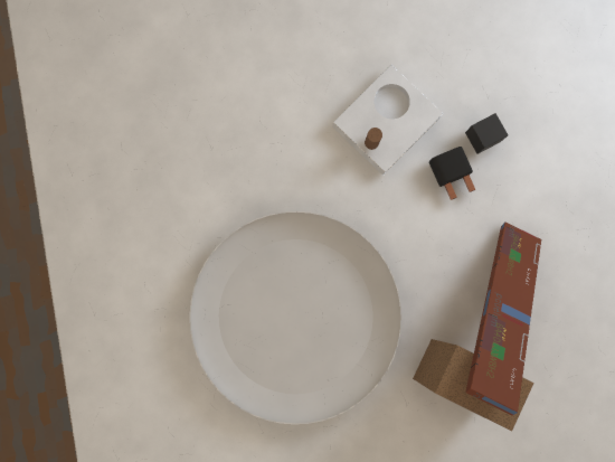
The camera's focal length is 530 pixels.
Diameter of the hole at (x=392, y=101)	1.5in
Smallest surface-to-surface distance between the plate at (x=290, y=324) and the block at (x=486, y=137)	6.2in
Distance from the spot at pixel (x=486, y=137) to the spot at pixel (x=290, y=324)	11.4in
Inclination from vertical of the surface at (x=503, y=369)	56 deg
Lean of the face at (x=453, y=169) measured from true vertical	90 deg
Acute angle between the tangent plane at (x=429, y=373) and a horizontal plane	90 deg
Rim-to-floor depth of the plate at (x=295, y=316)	0.7in
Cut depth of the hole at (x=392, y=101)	0.4in
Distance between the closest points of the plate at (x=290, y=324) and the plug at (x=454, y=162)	3.9in
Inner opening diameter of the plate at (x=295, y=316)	8.6in
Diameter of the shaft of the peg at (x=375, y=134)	0.6in
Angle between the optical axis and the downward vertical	8 deg
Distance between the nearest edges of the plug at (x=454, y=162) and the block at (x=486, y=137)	0.6in
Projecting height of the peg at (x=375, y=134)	1.0in
